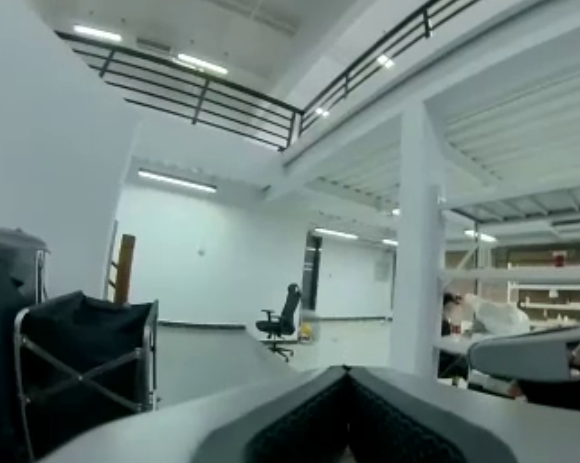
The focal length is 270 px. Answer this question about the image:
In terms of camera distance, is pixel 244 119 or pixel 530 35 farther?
pixel 244 119

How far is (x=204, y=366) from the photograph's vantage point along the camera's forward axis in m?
2.664

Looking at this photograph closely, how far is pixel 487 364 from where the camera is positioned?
14.5 centimetres

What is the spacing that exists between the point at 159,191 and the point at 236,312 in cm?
237.3

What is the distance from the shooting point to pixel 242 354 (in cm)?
329.6

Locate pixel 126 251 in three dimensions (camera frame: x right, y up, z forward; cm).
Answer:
(-186.2, -21.6, 298.7)

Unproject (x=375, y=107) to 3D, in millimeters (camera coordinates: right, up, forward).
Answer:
(705, 1086, 2151)

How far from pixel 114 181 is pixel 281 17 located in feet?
16.178

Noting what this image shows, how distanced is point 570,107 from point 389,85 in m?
1.599

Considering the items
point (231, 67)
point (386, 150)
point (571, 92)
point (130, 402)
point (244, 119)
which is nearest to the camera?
point (130, 402)

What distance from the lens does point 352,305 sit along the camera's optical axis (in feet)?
20.284

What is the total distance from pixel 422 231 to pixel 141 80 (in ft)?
12.810

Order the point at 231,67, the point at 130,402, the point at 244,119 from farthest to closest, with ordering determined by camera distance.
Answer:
the point at 231,67, the point at 244,119, the point at 130,402

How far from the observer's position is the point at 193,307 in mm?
4383

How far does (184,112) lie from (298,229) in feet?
9.363

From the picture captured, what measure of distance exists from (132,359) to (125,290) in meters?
2.408

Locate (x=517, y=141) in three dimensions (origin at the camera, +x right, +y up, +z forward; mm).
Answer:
(2301, 970, 2124)

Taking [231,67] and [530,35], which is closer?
[530,35]

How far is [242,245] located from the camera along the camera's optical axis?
15.871ft

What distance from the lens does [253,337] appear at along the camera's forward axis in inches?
166.43

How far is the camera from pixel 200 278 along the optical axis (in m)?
4.486

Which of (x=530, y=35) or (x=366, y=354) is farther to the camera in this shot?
(x=366, y=354)

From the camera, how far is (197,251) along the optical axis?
452.1cm
